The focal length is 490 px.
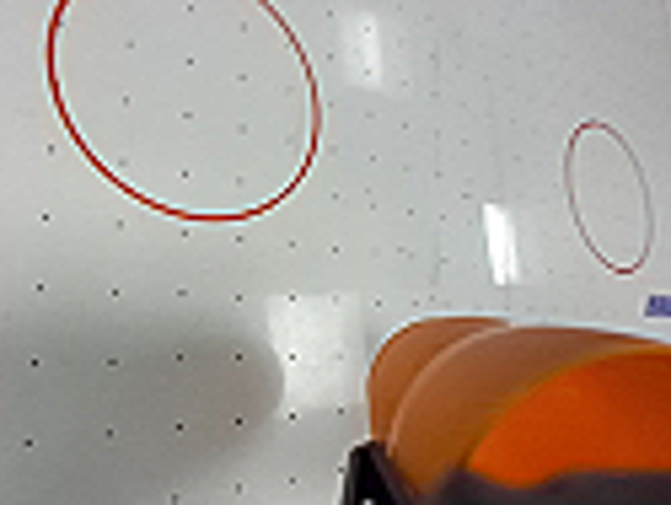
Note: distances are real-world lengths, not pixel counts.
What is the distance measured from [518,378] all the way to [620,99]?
0.43m

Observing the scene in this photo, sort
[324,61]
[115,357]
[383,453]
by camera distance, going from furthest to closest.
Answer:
[324,61] > [115,357] > [383,453]

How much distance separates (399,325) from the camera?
0.25m

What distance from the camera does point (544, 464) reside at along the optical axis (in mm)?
156

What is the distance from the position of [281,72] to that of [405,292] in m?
0.13

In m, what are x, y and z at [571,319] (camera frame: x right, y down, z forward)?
(0.160, 0.046, 0.344)

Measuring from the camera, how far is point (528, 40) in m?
0.37

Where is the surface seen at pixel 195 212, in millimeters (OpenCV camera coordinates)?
(-59, -17, 201)

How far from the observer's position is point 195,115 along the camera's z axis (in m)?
0.21

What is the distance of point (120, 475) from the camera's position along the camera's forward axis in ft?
0.55

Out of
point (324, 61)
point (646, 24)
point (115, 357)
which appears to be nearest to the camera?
point (115, 357)

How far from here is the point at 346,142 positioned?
25.5cm

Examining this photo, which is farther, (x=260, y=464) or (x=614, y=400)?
(x=260, y=464)

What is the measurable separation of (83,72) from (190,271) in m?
0.09

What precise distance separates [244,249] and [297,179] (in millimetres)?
47

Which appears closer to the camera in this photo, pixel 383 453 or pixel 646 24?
pixel 383 453

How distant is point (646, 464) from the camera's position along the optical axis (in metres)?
0.14

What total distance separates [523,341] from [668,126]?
48.3 cm

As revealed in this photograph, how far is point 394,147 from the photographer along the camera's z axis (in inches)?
10.80

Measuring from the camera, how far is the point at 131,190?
18.7 centimetres

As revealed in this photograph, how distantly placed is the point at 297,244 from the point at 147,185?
72mm

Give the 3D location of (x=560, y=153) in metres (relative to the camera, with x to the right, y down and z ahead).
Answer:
(0.165, -0.073, 0.371)
